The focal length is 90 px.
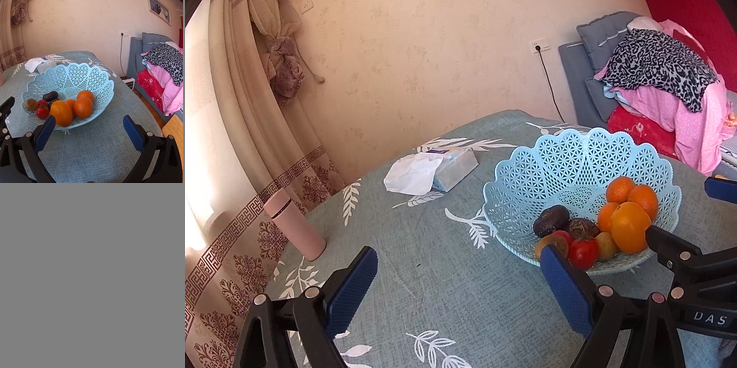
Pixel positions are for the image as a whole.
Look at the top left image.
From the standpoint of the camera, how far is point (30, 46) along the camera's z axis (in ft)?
2.87

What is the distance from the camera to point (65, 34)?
3.109 ft

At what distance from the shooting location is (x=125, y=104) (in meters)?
0.20

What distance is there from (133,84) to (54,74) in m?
1.34

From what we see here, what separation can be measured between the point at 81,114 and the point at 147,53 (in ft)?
4.88

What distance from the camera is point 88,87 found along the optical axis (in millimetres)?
248

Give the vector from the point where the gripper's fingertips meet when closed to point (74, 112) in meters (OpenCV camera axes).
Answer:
(-0.029, 0.002, 0.028)

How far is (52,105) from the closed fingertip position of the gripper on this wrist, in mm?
62

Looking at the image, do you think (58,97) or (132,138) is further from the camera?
(58,97)

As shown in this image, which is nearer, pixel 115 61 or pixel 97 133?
pixel 97 133

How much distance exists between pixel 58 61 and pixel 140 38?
1524 mm

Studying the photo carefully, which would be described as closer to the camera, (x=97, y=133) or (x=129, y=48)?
(x=97, y=133)

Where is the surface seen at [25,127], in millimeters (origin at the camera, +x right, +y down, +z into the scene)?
(-155, 85, 145)

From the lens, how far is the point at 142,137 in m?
0.06

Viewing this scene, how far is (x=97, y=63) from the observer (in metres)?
0.41

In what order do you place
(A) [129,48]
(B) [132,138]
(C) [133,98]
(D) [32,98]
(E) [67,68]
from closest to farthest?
(B) [132,138] → (D) [32,98] → (C) [133,98] → (E) [67,68] → (A) [129,48]

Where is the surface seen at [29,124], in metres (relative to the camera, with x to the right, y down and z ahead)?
(-0.145, 0.077, 0.156)

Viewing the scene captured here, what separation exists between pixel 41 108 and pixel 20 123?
99 mm

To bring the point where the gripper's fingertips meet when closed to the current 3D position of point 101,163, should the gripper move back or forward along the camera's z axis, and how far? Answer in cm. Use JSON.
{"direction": "back", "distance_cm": 2.7}

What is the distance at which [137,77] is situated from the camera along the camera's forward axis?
127.4 centimetres

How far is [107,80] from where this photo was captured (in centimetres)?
20.7

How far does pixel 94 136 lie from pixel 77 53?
0.49 meters

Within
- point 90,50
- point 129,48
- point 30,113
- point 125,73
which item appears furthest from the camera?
point 125,73

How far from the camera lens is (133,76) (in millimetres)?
1422

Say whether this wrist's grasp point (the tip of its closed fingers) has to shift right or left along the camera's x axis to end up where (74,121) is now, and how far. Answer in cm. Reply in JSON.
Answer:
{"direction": "left", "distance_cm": 2.8}

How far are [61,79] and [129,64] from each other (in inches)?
59.23

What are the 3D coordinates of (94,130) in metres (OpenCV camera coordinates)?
(0.006, 0.074, 0.154)
